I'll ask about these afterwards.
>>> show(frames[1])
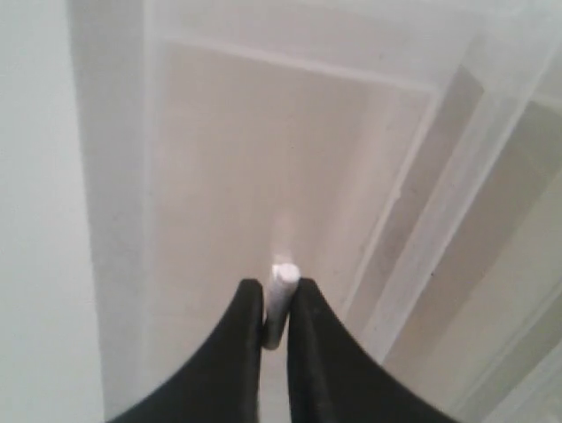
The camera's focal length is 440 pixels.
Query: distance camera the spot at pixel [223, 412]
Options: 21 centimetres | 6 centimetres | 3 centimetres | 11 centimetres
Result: 6 centimetres
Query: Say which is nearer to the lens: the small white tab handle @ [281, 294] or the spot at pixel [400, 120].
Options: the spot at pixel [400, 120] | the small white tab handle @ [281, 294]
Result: the small white tab handle @ [281, 294]
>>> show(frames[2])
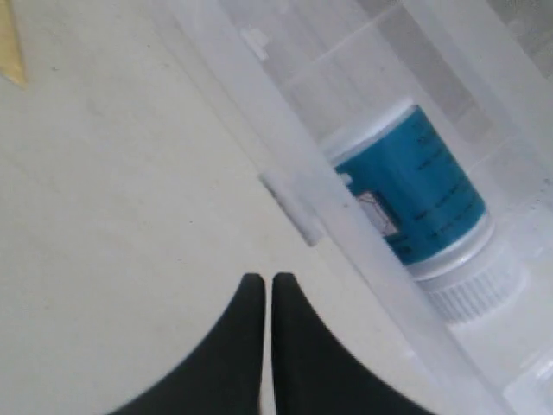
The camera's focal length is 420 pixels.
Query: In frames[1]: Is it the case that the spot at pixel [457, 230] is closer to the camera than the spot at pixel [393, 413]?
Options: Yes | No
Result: No
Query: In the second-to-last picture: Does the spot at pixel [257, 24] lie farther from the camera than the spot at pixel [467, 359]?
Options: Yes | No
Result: No
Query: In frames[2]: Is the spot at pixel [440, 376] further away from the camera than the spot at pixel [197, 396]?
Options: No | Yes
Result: Yes
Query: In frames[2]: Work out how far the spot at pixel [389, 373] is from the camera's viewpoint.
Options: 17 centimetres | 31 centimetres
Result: 31 centimetres
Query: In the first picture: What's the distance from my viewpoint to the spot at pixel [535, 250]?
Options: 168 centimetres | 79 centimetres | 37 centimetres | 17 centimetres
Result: 17 centimetres
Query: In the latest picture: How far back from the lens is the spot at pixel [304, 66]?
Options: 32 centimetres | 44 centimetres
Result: 32 centimetres
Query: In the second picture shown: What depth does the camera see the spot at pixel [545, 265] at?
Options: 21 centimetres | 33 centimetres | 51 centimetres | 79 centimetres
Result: 33 centimetres
